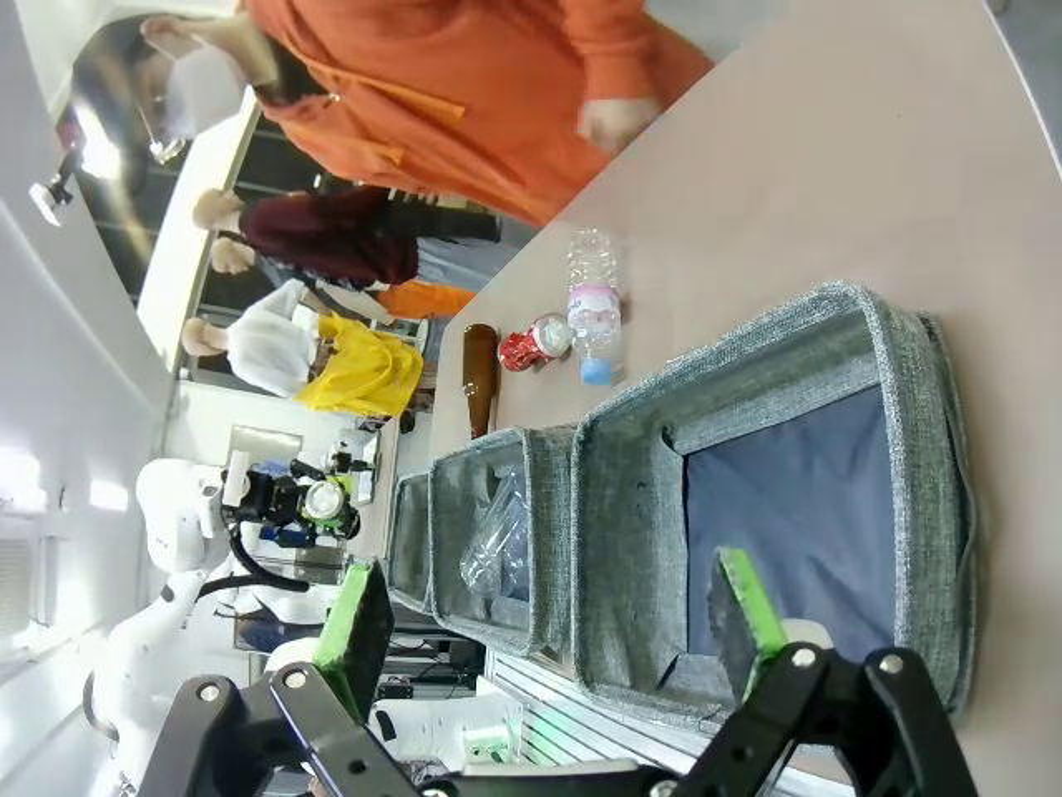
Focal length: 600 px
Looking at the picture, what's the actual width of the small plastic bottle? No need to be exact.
That'd be about 5 centimeters.
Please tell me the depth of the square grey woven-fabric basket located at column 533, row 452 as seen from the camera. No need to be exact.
Looks like 55 centimeters.
